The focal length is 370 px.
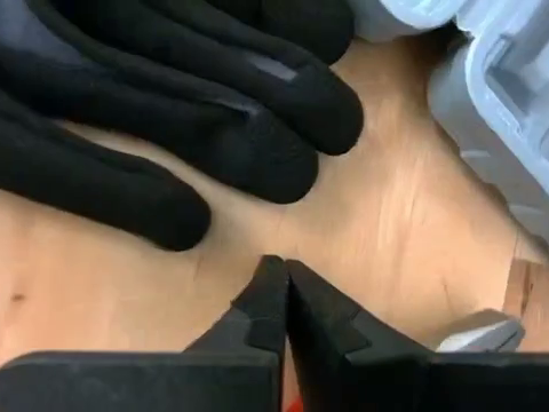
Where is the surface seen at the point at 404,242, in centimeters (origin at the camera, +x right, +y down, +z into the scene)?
(4.1, 1.1, 12.0)

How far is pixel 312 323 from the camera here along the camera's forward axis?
2.92 inches

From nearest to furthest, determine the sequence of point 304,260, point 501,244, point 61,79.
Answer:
point 61,79
point 304,260
point 501,244

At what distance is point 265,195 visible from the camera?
10.3 centimetres

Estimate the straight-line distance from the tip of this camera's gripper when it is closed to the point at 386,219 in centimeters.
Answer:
3.6

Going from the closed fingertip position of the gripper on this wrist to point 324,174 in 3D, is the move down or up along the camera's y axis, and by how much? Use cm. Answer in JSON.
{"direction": "up", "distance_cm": 2.9}

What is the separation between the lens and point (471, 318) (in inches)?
4.89

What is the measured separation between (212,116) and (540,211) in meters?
0.109

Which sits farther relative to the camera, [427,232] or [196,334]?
[427,232]

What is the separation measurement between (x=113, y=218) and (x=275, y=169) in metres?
0.043

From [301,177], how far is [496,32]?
7.3 centimetres

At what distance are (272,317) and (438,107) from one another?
0.085m

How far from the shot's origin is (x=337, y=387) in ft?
0.201

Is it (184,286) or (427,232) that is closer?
(184,286)

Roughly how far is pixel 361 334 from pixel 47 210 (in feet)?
0.255

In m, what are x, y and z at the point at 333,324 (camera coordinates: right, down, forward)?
(0.011, 0.021, 0.068)

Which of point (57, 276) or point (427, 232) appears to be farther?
point (427, 232)

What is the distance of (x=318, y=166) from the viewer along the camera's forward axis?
106mm

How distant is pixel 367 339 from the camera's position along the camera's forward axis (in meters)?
0.062

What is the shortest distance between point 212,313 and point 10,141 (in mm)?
65

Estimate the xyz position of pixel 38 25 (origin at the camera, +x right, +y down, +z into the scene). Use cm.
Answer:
(-5.5, -4.2, 8.2)

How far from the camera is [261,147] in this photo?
0.095 metres

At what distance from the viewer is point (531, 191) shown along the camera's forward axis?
0.389 ft

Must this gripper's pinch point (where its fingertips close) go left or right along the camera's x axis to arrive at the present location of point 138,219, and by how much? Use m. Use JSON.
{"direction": "left", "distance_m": 0.036}

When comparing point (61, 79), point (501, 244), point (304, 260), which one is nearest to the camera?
point (61, 79)

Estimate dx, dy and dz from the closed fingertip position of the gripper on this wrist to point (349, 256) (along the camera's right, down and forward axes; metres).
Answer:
(0.019, -0.005, 0.004)

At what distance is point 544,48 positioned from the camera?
4.87 inches
